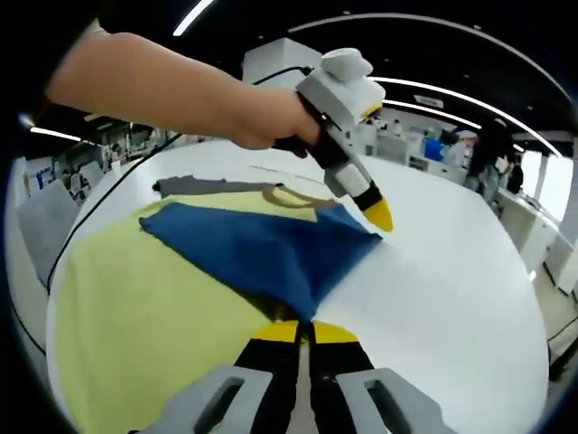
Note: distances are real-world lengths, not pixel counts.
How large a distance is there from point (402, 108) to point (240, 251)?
7042 mm

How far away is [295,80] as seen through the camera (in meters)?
2.356

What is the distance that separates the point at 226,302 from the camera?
0.129m

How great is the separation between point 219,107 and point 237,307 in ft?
0.494

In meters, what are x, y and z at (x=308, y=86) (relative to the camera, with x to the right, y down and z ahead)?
(0.009, -0.127, 0.133)

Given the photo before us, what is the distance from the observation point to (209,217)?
0.770 ft

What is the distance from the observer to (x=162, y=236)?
197 millimetres

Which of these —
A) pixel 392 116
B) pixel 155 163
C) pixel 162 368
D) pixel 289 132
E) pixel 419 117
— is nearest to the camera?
pixel 162 368

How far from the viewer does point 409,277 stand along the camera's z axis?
0.533 ft

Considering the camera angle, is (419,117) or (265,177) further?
(419,117)

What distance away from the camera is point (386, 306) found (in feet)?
0.441

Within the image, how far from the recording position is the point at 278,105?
0.429 ft

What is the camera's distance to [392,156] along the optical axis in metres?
1.854

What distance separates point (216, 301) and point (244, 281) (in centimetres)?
2.9

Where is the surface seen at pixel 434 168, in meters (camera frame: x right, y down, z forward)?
(1.468, -0.671, 1.600)

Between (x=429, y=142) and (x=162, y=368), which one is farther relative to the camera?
(x=429, y=142)

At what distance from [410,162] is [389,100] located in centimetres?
478.6

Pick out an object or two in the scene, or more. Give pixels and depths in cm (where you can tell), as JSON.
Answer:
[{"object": "black cable", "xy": [111, 189]}, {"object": "yellow template", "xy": [135, 307]}, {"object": "blue garment", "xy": [262, 249], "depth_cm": 18.1}, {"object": "white table", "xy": [452, 280], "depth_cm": 15.3}, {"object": "grey cloth", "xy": [194, 187], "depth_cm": 36.2}]
